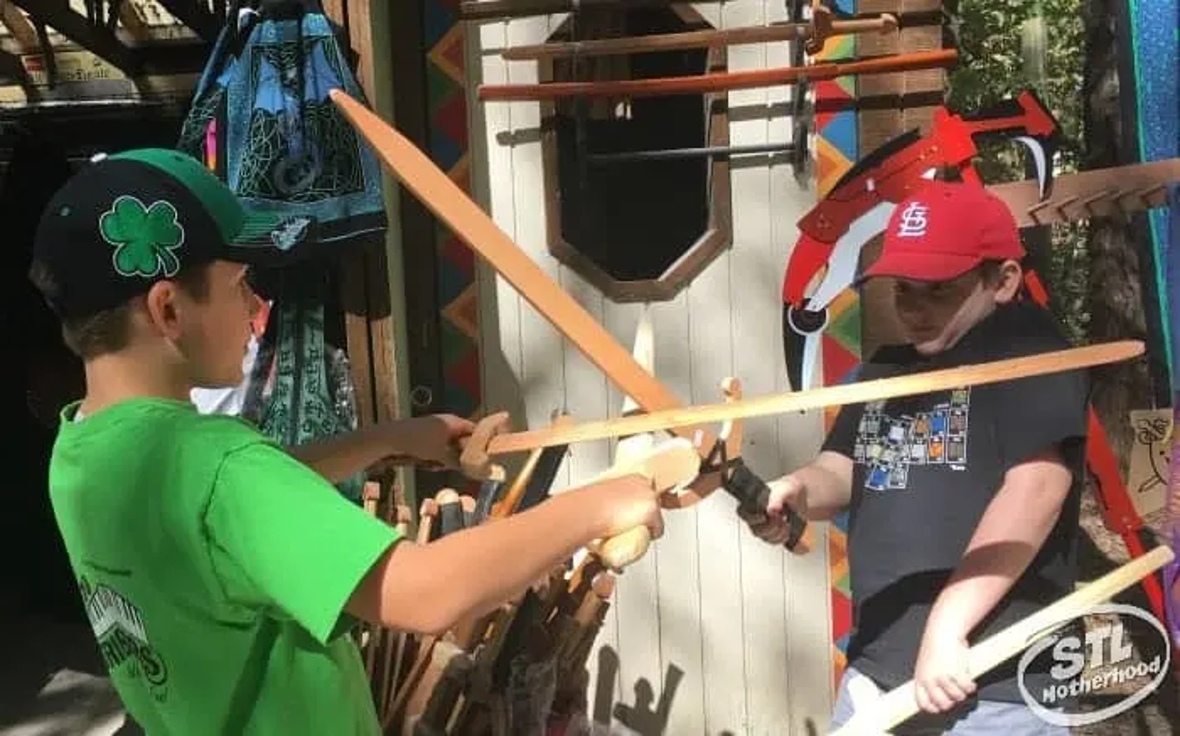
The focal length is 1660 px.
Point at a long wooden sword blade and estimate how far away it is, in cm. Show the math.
Pixel: (826, 396)
Edge pixels: (488, 447), (1140, 351)
Apparent span = √((1140 - 488)² + (447 - 351)²) = 659 px
True span ≈ 69.0 cm
Depth = focal length × true span / apparent span = 1660 × 69.0 / 659 = 173.8 cm
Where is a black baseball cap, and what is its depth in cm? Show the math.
Pixel: (147, 229)
Edge pixels: (36, 243), (312, 219)
Apparent span = √((312 - 36)² + (243 - 219)²) = 277 px
True span ≈ 25.5 cm
Depth = focal length × true span / apparent span = 1660 × 25.5 / 277 = 152.8 cm
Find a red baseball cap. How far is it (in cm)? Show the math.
Pixel: (946, 233)
Edge pixels: (860, 278), (1013, 218)
Apparent span = √((1013 - 860)² + (278 - 218)²) = 164 px
True span ≈ 18.8 cm
Depth = focal length × true span / apparent span = 1660 × 18.8 / 164 = 190.3 cm
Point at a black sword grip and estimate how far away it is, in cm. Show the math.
Pixel: (759, 501)
Edge pixels: (732, 472), (801, 538)
Apparent span = √((801 - 732)² + (538 - 472)²) = 95 px
True span ≈ 10.4 cm
Depth = focal length × true span / apparent span = 1660 × 10.4 / 95 = 181.7 cm
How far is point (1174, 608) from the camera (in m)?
1.96
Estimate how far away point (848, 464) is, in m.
1.99
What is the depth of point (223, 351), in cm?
159.2
